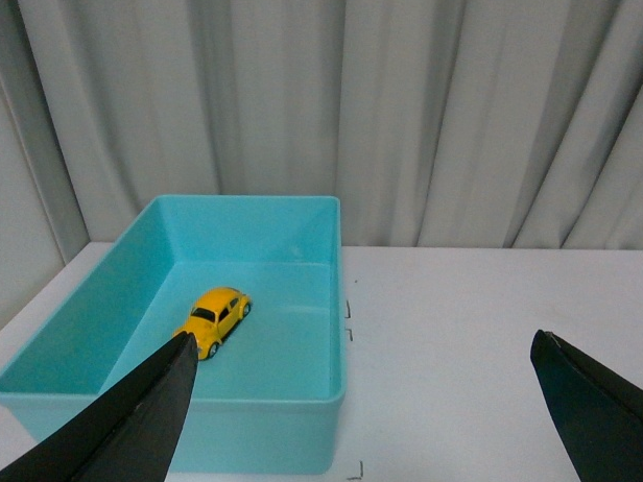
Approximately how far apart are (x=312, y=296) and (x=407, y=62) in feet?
0.951

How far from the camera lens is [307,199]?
496mm

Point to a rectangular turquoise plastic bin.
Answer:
[339,305]

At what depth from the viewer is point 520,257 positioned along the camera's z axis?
0.619m

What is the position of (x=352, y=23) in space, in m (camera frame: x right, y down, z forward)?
(0.032, -0.223, 0.427)

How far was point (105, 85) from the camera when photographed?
0.479m

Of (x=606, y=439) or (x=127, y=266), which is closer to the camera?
(x=606, y=439)

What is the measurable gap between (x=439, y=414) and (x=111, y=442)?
0.365 meters

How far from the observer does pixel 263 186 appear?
21.15 inches

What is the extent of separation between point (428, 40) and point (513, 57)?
0.092 m

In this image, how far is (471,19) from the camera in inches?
16.94

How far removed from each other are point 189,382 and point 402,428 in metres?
0.316

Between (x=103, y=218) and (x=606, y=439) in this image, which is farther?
(x=103, y=218)

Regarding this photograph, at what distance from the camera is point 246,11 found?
42.8cm

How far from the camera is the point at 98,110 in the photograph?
493mm

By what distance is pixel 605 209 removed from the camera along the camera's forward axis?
0.554 metres

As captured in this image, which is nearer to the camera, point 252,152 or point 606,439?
point 606,439

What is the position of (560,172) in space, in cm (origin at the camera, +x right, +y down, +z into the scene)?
(30.2, -8.7, 52.6)
